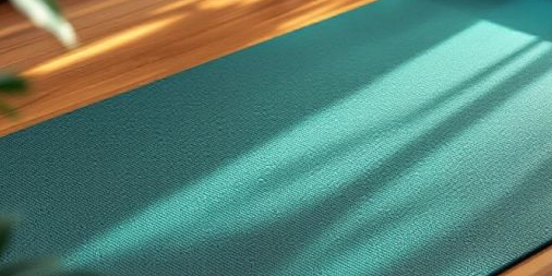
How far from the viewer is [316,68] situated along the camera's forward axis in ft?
9.45

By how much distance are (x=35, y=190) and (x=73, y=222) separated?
0.45 ft

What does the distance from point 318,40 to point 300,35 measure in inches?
2.2

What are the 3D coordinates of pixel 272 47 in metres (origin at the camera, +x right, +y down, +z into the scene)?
(-0.01, -0.20, 3.00)

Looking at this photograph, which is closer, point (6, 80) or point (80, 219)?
point (6, 80)

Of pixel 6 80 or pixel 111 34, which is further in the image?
pixel 111 34

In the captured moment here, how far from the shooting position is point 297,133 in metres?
2.59

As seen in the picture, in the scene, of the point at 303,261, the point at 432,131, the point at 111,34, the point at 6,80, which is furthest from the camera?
the point at 111,34

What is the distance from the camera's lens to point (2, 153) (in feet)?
8.29

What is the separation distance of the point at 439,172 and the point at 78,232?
25.0 inches

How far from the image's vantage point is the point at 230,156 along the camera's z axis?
2506 millimetres

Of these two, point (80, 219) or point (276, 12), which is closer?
point (80, 219)

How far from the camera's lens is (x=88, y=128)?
2.63 metres

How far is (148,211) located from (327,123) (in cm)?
46

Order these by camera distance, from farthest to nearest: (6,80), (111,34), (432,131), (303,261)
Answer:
(111,34), (432,131), (303,261), (6,80)

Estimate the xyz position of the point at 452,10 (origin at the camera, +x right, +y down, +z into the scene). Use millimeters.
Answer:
(406, -295, 3184)

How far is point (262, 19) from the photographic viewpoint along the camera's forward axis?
10.4 feet

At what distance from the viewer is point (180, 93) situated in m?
2.77

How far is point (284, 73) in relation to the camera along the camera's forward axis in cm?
286

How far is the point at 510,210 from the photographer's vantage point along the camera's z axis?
2.30 m

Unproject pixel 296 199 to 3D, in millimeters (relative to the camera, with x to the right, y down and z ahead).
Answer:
(34, 103, 2345)

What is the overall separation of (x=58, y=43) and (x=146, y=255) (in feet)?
3.23

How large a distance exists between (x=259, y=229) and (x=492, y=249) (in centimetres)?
38
